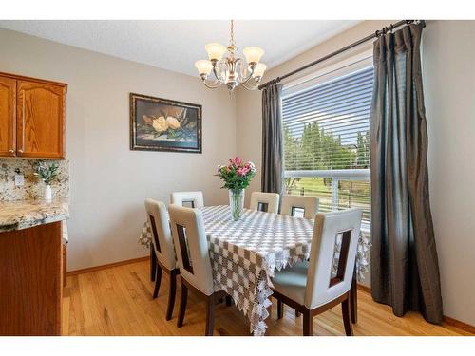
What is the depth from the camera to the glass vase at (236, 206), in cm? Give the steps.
Edge pixels: (235, 189), (236, 220)
Physical span across the view ≈ 27.2 cm
Span in the image = √((236 − 235)² + (220 − 189)²) = 31 px
Focal length ≈ 240 px
Distance from the camera = focal length × physical span ÷ span in the image = 240 × 27.2 ÷ 31 = 210.6 cm
